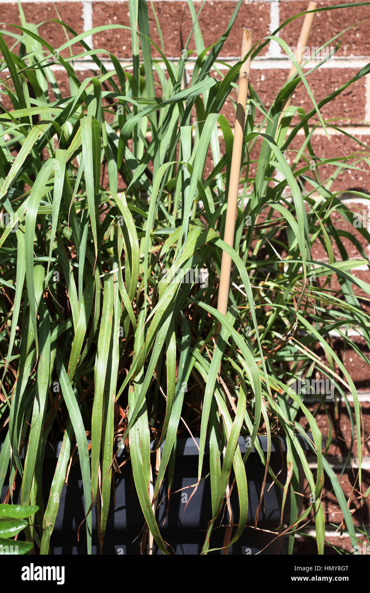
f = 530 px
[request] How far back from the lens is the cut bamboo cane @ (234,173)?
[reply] 60.3 centimetres.
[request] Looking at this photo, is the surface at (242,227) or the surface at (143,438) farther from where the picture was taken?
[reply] The surface at (242,227).
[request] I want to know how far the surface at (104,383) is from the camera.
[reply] 57.2 centimetres.
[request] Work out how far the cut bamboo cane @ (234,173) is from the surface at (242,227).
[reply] 10.1 centimetres.
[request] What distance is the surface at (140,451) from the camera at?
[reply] 57.3 centimetres.
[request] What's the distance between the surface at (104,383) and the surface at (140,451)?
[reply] 8.2 centimetres.
